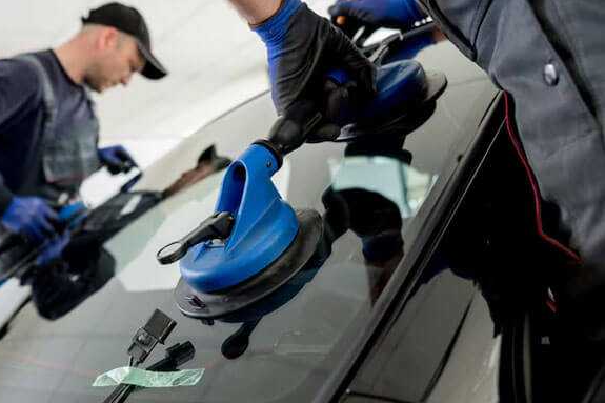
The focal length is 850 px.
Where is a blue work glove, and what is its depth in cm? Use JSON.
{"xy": [308, 56], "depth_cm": 84.0}
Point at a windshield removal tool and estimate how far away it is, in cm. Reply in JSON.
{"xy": [243, 241], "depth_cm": 72.8}
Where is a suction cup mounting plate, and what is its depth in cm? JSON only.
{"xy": [258, 281], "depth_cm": 72.0}
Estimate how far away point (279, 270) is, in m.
0.724
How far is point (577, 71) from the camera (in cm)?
68.0
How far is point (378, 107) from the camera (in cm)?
82.3
